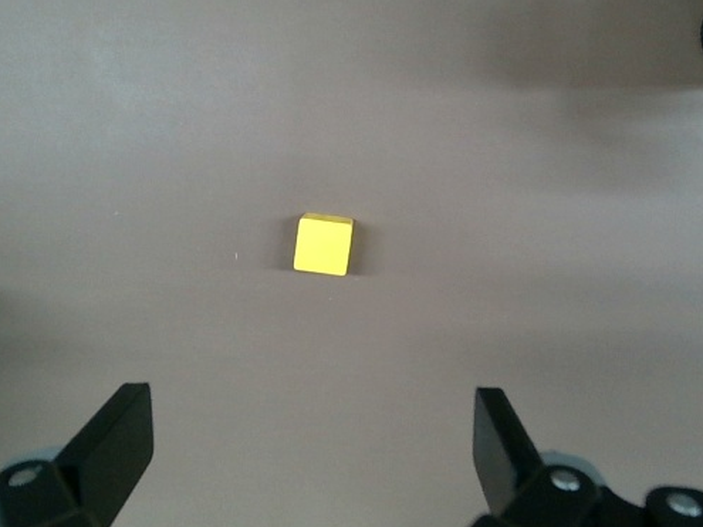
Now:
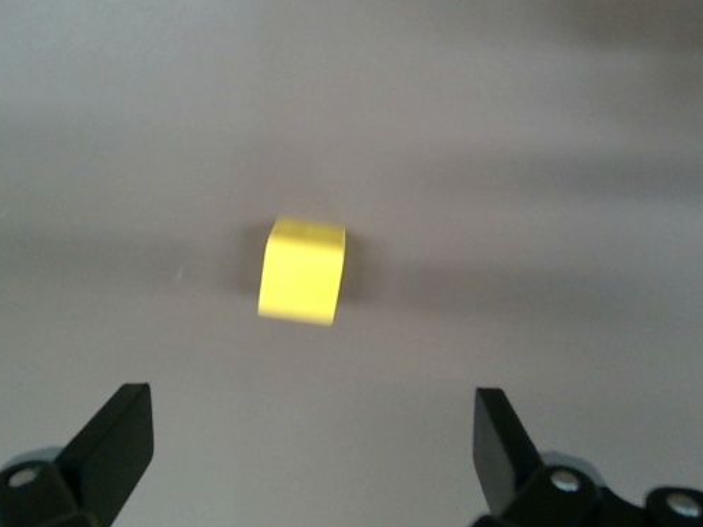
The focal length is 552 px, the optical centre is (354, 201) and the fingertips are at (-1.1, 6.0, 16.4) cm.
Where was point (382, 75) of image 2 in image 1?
[378, 112]
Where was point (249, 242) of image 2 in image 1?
[284, 228]
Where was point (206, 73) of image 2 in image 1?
[257, 113]
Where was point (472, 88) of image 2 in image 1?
[439, 119]
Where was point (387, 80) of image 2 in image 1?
[381, 115]
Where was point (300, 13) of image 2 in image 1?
[321, 73]
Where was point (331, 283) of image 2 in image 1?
[343, 247]
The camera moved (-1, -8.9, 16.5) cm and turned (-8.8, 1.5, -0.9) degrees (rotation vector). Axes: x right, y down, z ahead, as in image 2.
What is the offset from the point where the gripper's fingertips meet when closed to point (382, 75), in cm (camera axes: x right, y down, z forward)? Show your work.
Same point in image 1: (378, 112)
Lens distortion: small
Corrected for the turn = (378, 112) rotated by (8.8, -1.5, 0.9) degrees = (366, 22)
Disparity in y = 22 - 75 = -53 px
Pixels from centre = 22 - 201 = -179 px
Depth = (focal length · move down - pixels from centre · move ahead) / disparity = (552 · (-8.9) - (-179) · 16.5) / (-53) = (-4912.8 - (-2953.5)) / (-53) = -1959.3 / (-53) = 37.0 cm
Right of the camera = (x - centre x) · depth / focal length = (382 - 354) · 37.0 / 552 = 1.9 cm
Down from the camera = (y - centre y) · depth / focal length = (75 - 201) · 37.0 / 552 = -8.4 cm
From the fingertips = (right, down, depth) - fingertips = (1.9, -8.4, 37.0) - (-1.1, 6.0, 16.4) = (3.0, -14.4, 20.6) cm
Would closing now pinch that exact spot? no
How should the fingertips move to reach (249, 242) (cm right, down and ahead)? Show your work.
Same point in image 1: (284, 228)
Lens distortion: small
Corrected for the turn = (284, 228) rotated by (8.8, -1.5, 0.9) degrees = (269, 142)
Disparity in y = 142 - 242 = -100 px
Pixels from centre = 142 - 201 = -59 px
Depth = (focal length · move down - pixels from centre · move ahead) / disparity = (552 · (-8.9) - (-59) · 16.5) / (-100) = (-4912.8 - (-973.5)) / (-100) = -3939.3 / (-100) = 39.4 cm
Right of the camera = (x - centre x) · depth / focal length = (249 - 354) · 39.4 / 552 = -7.5 cm
Down from the camera = (y - centre y) · depth / focal length = (242 - 201) · 39.4 / 552 = 2.9 cm
From the fingertips = (right, down, depth) - fingertips = (-7.5, 2.9, 39.4) - (-1.1, 6.0, 16.4) = (-6.4, -3.1, 23.0) cm
Would closing now pinch that exact spot? no
